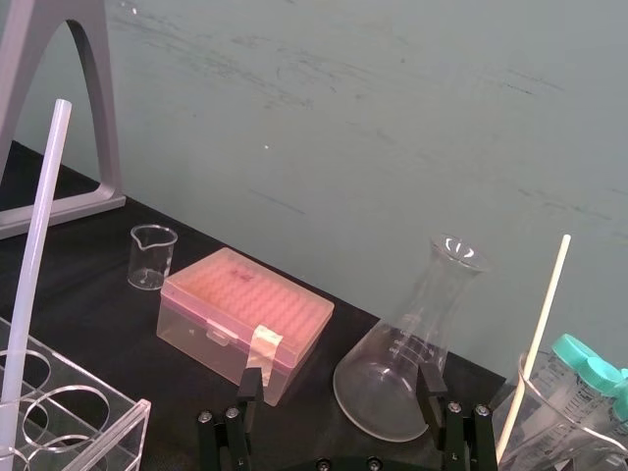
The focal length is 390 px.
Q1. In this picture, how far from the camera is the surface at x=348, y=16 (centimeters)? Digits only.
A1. 58.2

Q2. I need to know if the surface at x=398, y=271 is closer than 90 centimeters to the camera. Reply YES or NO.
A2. YES

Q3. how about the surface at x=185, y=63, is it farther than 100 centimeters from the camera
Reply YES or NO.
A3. NO

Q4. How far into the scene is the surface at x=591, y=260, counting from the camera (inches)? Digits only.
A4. 22.8

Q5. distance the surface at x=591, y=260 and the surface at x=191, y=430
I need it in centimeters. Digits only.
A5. 60.2

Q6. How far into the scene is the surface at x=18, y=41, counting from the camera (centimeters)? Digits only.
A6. 29.3

